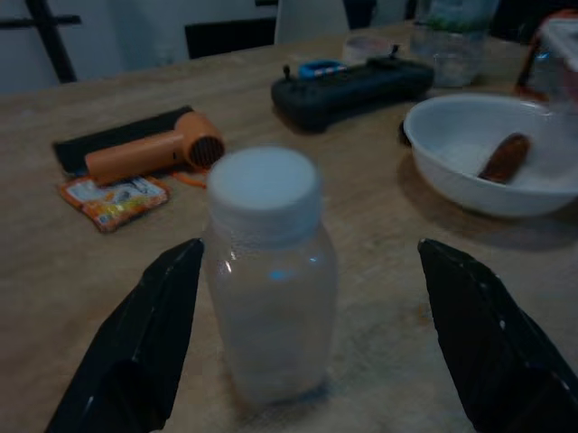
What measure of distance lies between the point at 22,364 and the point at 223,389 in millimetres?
118

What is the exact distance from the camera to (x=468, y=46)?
0.466m

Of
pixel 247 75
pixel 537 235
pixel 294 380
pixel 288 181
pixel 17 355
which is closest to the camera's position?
pixel 288 181

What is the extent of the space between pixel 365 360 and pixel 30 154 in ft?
1.282

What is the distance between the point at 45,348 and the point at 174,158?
18.8 cm

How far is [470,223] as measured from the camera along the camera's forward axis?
11.52 inches

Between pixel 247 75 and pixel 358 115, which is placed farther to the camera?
pixel 247 75

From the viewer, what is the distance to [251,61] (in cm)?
60.8

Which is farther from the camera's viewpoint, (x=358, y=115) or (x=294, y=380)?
(x=358, y=115)

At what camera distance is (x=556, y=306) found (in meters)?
0.232

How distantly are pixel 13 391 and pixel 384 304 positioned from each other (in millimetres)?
216

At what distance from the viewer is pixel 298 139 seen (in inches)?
15.83

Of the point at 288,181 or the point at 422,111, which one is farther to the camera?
the point at 422,111

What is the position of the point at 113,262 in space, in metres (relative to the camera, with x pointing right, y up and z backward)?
(-0.130, -0.035, -0.269)

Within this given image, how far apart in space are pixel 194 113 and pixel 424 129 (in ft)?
0.732

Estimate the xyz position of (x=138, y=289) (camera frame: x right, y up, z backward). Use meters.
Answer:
(-0.032, -0.016, -0.077)

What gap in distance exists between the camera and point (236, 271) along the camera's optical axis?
11.8 centimetres

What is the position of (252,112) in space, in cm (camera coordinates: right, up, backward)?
(-4.7, 12.7, -45.6)

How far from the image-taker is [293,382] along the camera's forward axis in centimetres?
17.6

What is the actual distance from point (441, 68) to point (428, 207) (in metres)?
0.277

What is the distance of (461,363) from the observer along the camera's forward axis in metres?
0.083

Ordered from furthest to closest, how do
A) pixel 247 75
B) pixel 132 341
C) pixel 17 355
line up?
pixel 247 75 > pixel 17 355 > pixel 132 341

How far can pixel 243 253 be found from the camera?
0.114 meters
